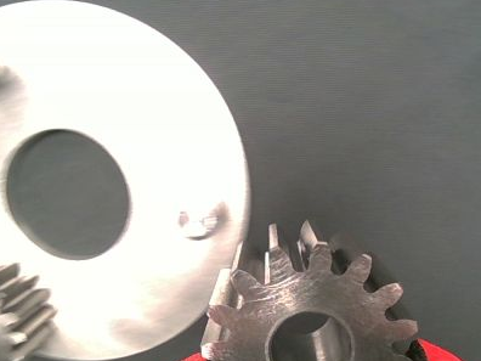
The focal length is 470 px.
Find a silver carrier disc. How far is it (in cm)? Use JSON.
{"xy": [41, 67], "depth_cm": 16.2}
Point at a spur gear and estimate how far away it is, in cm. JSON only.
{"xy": [306, 340], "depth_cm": 10.1}
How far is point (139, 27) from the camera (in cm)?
15.9
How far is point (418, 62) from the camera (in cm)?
16.5
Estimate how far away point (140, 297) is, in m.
0.184
